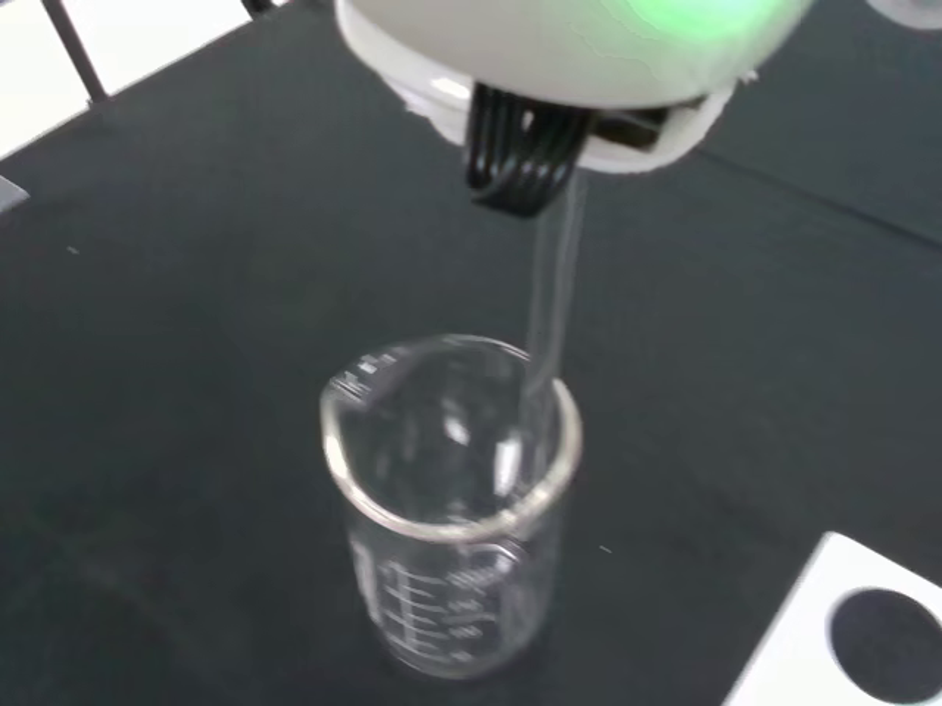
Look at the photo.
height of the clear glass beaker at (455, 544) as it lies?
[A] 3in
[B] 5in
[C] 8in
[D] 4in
[D] 4in
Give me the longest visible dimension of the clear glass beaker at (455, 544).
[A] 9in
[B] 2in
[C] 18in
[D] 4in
[D] 4in
